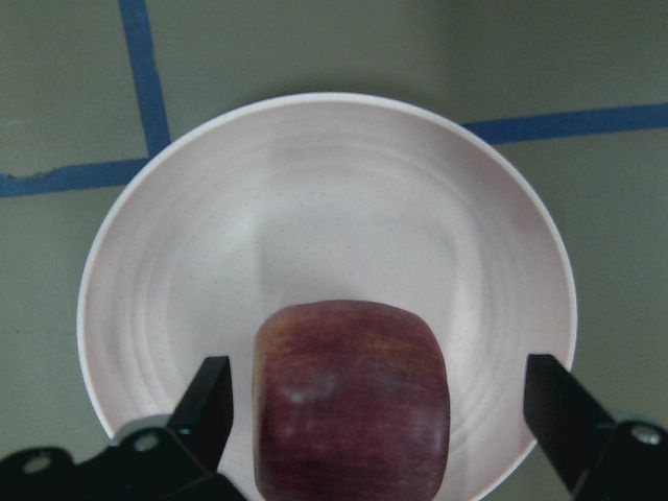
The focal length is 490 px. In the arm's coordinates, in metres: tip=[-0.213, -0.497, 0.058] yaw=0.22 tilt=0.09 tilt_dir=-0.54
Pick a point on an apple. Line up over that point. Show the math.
Apple: at (352, 401)
Spot straight below the gripper: (377, 366)
Offset right in the picture ~ -0.009 m
Offset up in the picture ~ -0.002 m
Picture right, in the arm's axes = (cos(yaw), sin(yaw)) = (cos(0.22), sin(0.22)) = (0.976, 0.218)
Picture up, in the arm's axes = (-sin(yaw), cos(yaw)) = (-0.218, 0.976)
Move = offset right * picture right + offset up * picture up = -0.009 * (0.976, 0.218) + (-0.002) * (-0.218, 0.976) = (-0.008, -0.004) m
Goal = tip + move = (-0.213, -0.497) + (-0.008, -0.004) = (-0.221, -0.501) m
Distance to move = sqrt((-0.008)**2 + (-0.004)**2) = 0.009 m
Lined up before the move (within 0.02 m)? 0.009 < 0.02, so yes
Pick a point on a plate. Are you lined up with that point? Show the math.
Plate: at (314, 209)
Spot straight below the gripper: (377, 366)
Offset right in the picture ~ -0.019 m
Offset up in the picture ~ 0.042 m
Picture right, in the arm's axes = (cos(yaw), sin(yaw)) = (cos(0.22), sin(0.22)) = (0.976, 0.218)
Picture up, in the arm's axes = (-sin(yaw), cos(yaw)) = (-0.218, 0.976)
Move = offset right * picture right + offset up * picture up = -0.019 * (0.976, 0.218) + 0.042 * (-0.218, 0.976) = (-0.028, 0.037) m
Goal = tip + move = (-0.213, -0.497) + (-0.028, 0.037) = (-0.241, -0.460) m
Distance to move = sqrt((-0.028)**2 + 0.037**2) = 0.046 m
Lined up (within 0.02 m)? 0.046 >= 0.02, so no
